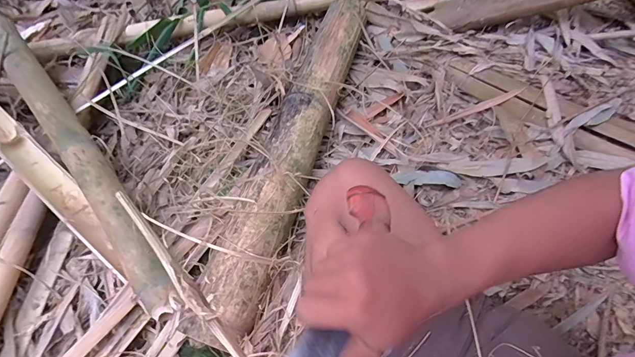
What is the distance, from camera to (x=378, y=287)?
0.845 ft

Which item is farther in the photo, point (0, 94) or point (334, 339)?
point (0, 94)

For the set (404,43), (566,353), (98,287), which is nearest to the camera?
(566,353)

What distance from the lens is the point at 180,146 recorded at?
804 millimetres

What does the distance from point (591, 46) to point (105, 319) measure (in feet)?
3.716

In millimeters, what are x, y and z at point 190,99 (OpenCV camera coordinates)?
(-328, -206, 914)

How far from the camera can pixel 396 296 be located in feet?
0.846

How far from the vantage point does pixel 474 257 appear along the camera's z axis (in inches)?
12.26

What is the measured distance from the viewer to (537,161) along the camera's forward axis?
651mm

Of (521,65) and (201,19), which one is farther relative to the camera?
(201,19)

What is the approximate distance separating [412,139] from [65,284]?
2.483 ft

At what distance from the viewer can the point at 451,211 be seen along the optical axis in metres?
0.674

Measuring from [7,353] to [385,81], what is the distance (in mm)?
920

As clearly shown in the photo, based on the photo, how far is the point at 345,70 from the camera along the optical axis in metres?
0.864

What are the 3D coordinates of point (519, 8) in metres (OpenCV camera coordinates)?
(0.469, -0.393, 0.795)

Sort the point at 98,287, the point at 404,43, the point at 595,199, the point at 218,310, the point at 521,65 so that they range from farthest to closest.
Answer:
the point at 404,43 > the point at 521,65 > the point at 98,287 > the point at 218,310 > the point at 595,199

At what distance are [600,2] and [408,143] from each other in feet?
1.869

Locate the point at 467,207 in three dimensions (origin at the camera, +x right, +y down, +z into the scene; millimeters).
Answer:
(296, 57, 668)

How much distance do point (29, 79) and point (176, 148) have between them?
1.028 feet

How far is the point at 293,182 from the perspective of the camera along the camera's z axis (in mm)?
669

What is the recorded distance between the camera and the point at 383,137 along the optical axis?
76.9 cm

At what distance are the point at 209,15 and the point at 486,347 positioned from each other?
983 mm

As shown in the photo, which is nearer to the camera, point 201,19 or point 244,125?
point 244,125
